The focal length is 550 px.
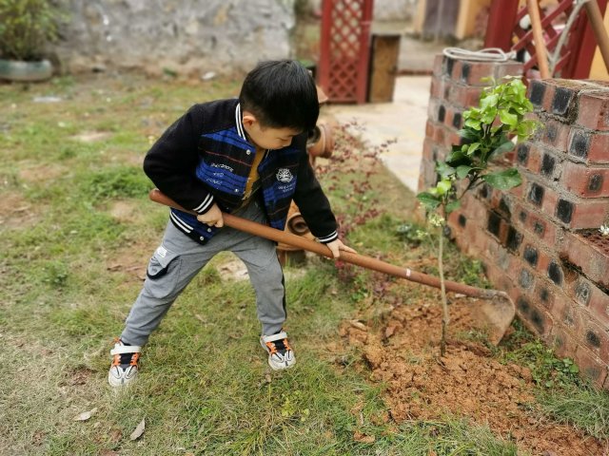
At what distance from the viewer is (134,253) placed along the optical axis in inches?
126

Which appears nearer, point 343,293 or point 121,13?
point 343,293

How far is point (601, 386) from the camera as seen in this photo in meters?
2.12

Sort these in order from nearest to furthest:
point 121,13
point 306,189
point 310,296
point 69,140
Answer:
point 306,189 < point 310,296 < point 69,140 < point 121,13

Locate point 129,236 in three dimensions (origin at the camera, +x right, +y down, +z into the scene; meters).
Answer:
(-1.07, 0.05, 3.36)

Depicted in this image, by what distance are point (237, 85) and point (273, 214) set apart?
5461mm

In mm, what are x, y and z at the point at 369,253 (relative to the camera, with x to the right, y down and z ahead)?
(381, 147, 3197)

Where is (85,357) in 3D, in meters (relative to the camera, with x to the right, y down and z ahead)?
(-0.94, 0.56, 2.36)

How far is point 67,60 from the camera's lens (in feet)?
24.0

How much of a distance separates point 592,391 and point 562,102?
3.78 ft

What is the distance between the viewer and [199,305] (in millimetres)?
2730

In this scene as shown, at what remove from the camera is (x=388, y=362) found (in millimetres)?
2334

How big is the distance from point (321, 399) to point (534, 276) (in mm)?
1121

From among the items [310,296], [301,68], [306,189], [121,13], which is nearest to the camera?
[301,68]

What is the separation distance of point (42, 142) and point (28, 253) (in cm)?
201

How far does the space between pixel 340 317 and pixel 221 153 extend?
1.11 meters

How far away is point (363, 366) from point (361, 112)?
180 inches

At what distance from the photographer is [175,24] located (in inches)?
287

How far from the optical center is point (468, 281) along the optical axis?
2.87 metres

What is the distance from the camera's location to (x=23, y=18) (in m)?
6.43

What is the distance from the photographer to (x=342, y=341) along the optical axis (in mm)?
2520

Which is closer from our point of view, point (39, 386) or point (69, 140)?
point (39, 386)

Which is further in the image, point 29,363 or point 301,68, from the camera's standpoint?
point 29,363
